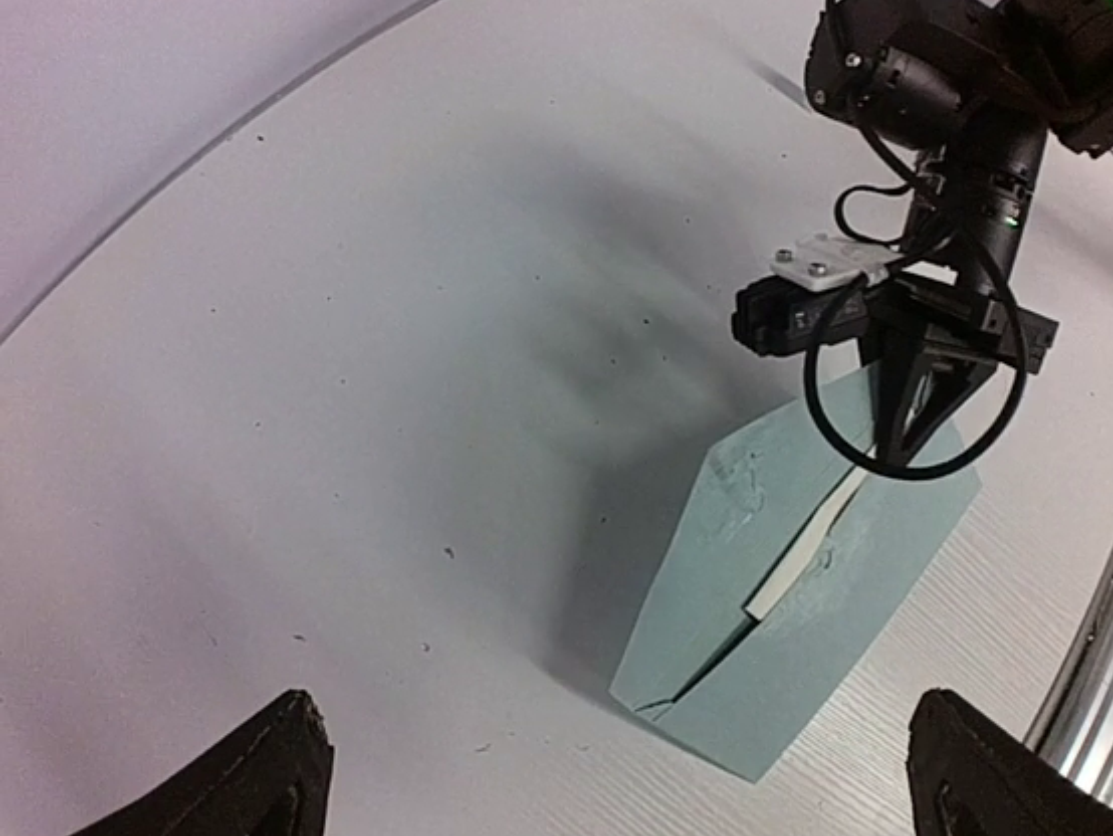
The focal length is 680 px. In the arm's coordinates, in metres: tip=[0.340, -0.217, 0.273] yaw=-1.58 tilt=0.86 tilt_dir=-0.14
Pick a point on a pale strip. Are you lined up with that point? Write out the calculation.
Pale strip: at (804, 551)
Going straight down, the gripper lands at: (549, 687)
Gap right in the picture ≈ 0.110 m
Gap up in the picture ≈ 0.061 m
Picture right, in the arm's axes = (cos(yaw), sin(yaw)) = (cos(-1.58), sin(-1.58)) = (-0.009, -1.000)
Picture up, in the arm's axes = (-sin(yaw), cos(yaw)) = (1.000, -0.009)
Move = gap right · picture right + gap up · picture up = 0.110 · (-0.009, -1.000) + 0.061 · (1.000, -0.009) = (0.060, -0.111) m
New position = tip + move = (0.340, -0.217) + (0.060, -0.111) = (0.400, -0.328) m
Length of the move = √(0.060² + (-0.111)²) = 0.126 m
Lined up (within 0.02 m)? 0.126 ≥ 0.02, so no
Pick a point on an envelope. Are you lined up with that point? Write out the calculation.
Envelope: at (844, 621)
Going straight down, the gripper lands at: (549, 687)
Gap right in the picture ≈ 0.141 m
Gap up in the picture ≈ 0.029 m
Picture right, in the arm's axes = (cos(yaw), sin(yaw)) = (cos(-1.58), sin(-1.58)) = (-0.009, -1.000)
Picture up, in the arm's axes = (-sin(yaw), cos(yaw)) = (1.000, -0.009)
Move = gap right · picture right + gap up · picture up = 0.141 · (-0.009, -1.000) + 0.029 · (1.000, -0.009) = (0.028, -0.141) m
New position = tip + move = (0.340, -0.217) + (0.028, -0.141) = (0.368, -0.358) m
Length of the move = √(0.028² + (-0.141)²) = 0.144 m
Lined up (within 0.02 m)? 0.144 ≥ 0.02, so no
